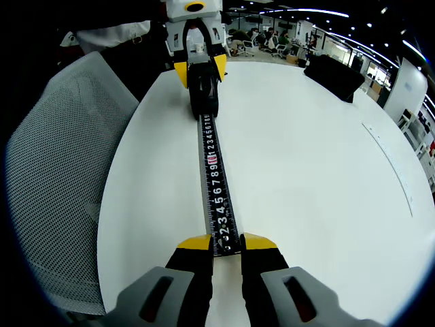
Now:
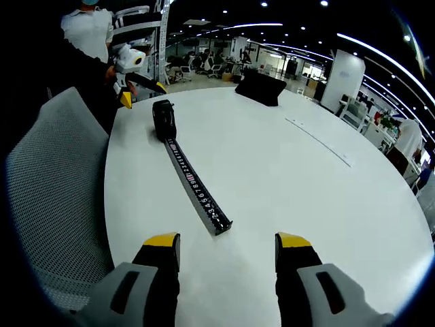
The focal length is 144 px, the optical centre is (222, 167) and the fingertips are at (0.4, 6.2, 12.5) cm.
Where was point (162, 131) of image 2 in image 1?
[197, 105]
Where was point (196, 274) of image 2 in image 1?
out of view
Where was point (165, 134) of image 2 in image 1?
[202, 109]
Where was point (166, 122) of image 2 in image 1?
[202, 91]
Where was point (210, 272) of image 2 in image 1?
out of view
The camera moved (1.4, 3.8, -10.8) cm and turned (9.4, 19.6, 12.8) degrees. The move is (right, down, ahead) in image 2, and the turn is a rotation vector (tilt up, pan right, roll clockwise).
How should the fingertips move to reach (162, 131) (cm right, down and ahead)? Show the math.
Same point in image 1: (197, 105)
Lens distortion: too large to triangulate
Depth ≈ 29.8 cm
Right of the camera ≈ -13.7 cm
Down from the camera ≈ -7.9 cm
Offset = (right, down, depth) - fingertips = (-13.7, -7.9, 29.8) - (0.4, 6.2, 12.5) = (-14.1, -14.1, 17.3) cm
Between the fingers? no
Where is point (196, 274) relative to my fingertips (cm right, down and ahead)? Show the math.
Same point in image 1: out of view, so can't triangulate
Depth ≈ 13.4 cm
Right of the camera ≈ -3.1 cm
Down from the camera ≈ 12.7 cm
Offset = (right, down, depth) - fingertips = (-3.1, 12.7, 13.4) - (0.4, 6.2, 12.5) = (-3.5, 6.5, 0.9) cm
Between the fingers? no
